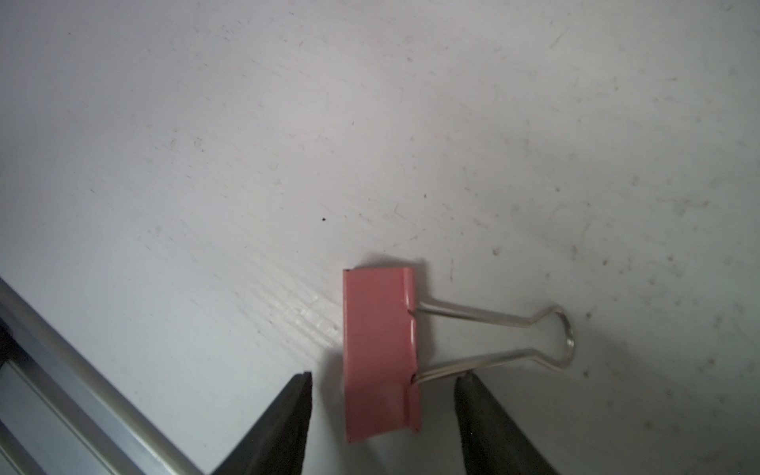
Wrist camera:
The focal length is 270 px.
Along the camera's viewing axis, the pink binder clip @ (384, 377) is 3.6 inches out.
